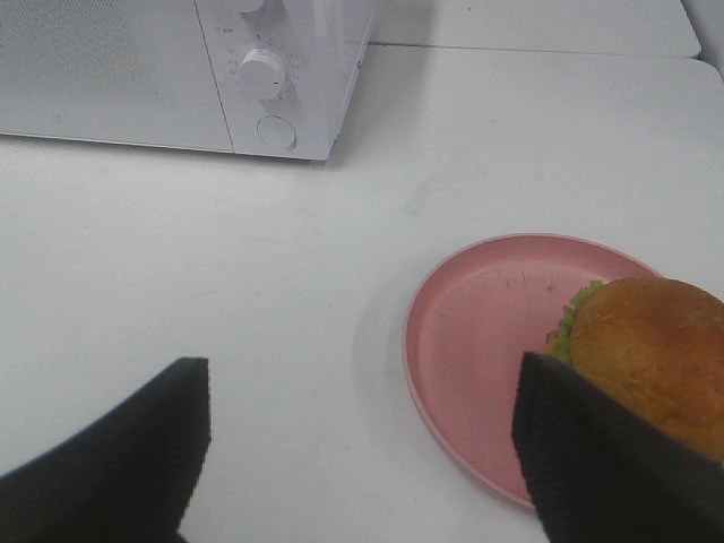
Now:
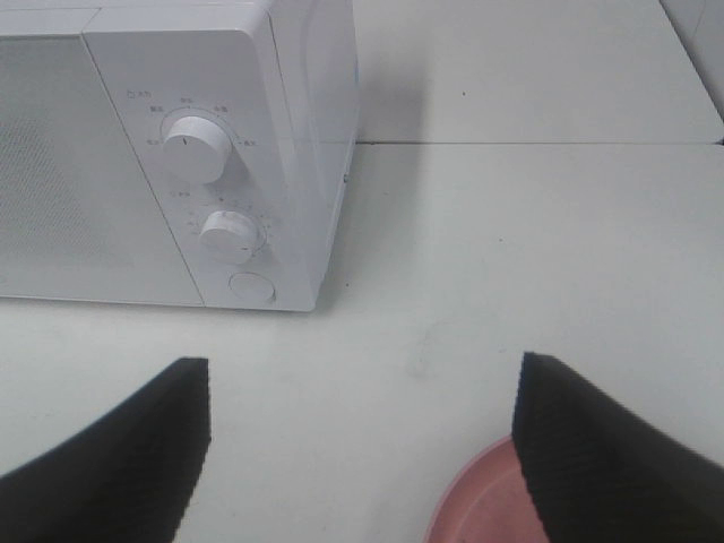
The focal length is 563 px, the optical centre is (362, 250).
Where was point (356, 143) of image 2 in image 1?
[370, 41]
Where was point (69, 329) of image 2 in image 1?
[115, 169]
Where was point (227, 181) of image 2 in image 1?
[266, 17]
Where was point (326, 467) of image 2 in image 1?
[333, 269]
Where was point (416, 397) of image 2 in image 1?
[411, 227]
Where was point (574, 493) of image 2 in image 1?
on the gripper
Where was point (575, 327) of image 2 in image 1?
[549, 184]
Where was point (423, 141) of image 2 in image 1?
[430, 45]
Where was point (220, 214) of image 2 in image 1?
[256, 51]
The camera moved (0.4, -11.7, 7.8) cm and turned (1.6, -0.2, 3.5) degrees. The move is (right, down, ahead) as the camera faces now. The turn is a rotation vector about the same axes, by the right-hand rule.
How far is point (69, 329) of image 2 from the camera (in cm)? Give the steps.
Match in image 1: (115, 169)
Lens distortion: small
Corrected for the turn = (115, 169) rotated by (-1.6, 0.2, -3.5) degrees = (114, 200)
Shift in y = 200 - 329 = -129 px
Pixels from centre = 200 - 250 = -50 px
Depth = (focal length * move down - pixels from centre * move ahead) / shift = (563 * (-11.7) - (-50) * 7.8) / (-129) = (-6587.1 - (-390)) / (-129) = -6197.1 / (-129) = 48.0 cm
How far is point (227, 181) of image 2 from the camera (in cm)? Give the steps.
Match in image 1: (266, 17)
Lens distortion: small
Corrected for the turn = (266, 17) rotated by (-1.6, 0.2, -3.5) degrees = (256, 41)
Shift in y = 41 - 181 = -140 px
Pixels from centre = 41 - 250 = -209 px
Depth = (focal length * move down - pixels from centre * move ahead) / shift = (563 * (-11.7) - (-209) * 7.8) / (-140) = (-6587.1 - (-1630.2)) / (-140) = -4956.9 / (-140) = 35.4 cm
